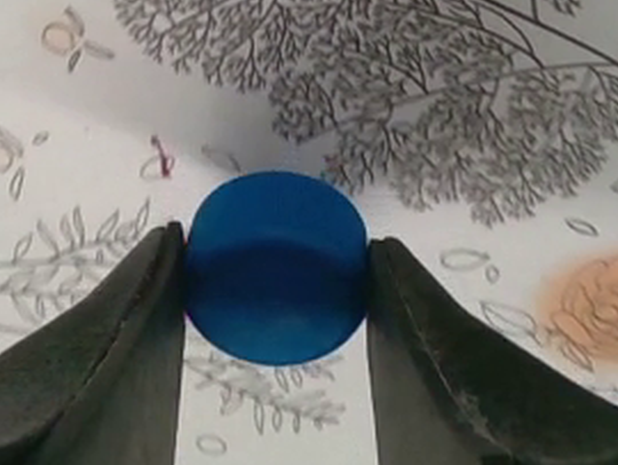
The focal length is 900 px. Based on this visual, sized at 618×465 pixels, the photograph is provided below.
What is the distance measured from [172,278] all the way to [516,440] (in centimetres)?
6.9

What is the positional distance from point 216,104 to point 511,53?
5.1 cm

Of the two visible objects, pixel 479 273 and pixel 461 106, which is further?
pixel 479 273

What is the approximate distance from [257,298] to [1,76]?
62 millimetres

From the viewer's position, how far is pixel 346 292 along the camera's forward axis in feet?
0.467

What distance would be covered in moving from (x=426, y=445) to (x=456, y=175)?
3.13 inches

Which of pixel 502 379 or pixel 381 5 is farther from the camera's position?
pixel 381 5

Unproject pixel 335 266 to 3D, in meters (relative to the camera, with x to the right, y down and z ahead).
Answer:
(0.004, 0.005, 0.140)

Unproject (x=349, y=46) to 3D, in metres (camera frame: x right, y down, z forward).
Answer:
(0.007, -0.031, 0.148)

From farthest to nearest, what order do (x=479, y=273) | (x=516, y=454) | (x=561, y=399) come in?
(x=479, y=273)
(x=561, y=399)
(x=516, y=454)

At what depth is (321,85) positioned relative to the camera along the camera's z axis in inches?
6.02

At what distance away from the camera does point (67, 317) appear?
0.105 m

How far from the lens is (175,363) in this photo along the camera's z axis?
133 millimetres

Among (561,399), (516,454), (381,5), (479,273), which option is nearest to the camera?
(516,454)

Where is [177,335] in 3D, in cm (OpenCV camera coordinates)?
(-1.9, 1.5, 13.4)

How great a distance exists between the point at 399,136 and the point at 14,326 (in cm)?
9.2

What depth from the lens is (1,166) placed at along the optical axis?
16.8 centimetres

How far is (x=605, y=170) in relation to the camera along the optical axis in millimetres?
159

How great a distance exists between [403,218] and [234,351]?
0.042 metres

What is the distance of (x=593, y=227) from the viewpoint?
166 mm

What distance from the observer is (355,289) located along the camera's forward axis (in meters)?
0.144

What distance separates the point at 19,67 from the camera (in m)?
0.155

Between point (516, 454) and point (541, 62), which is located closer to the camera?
point (516, 454)
